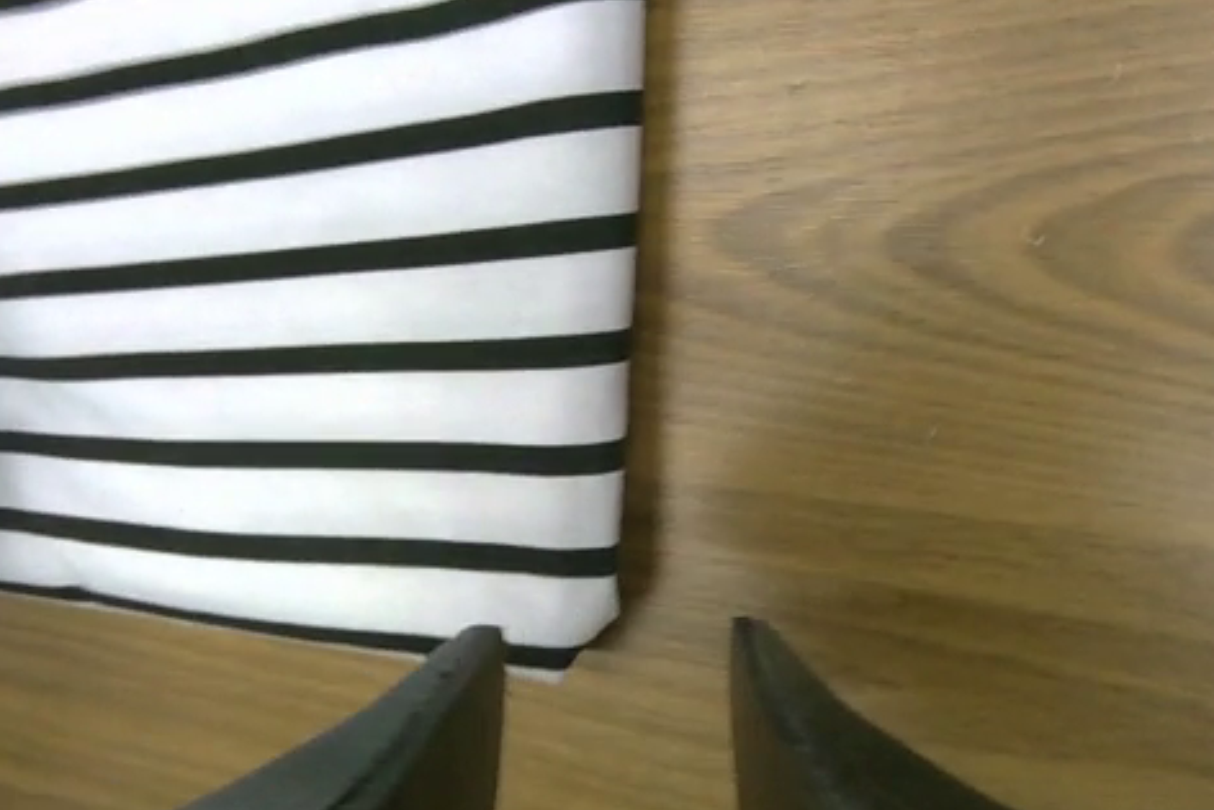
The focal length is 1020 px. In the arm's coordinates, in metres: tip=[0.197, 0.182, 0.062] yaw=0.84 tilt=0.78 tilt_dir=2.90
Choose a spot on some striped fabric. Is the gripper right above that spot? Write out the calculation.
Striped fabric: pixel (230, 191)
Going straight down, the gripper lands at: (718, 575)
Error right in the image ~ -0.095 m
Error up in the image ~ 0.070 m
Image right, in the arm's axes = (cos(yaw), sin(yaw)) = (cos(0.84), sin(0.84)) = (0.667, 0.745)
Image up, in the arm's axes = (-sin(yaw), cos(yaw)) = (-0.745, 0.667)
Move = error right * image right + error up * image up = -0.095 * (0.667, 0.745) + 0.070 * (-0.745, 0.667) = (-0.116, -0.024) m
Target = tip + move = (0.197, 0.182) + (-0.116, -0.024) = (0.081, 0.158) m
Distance to move = sqrt((-0.116)**2 + (-0.024)**2) = 0.118 m
Lined up (within 0.02 m)? 0.118 >= 0.02, so no
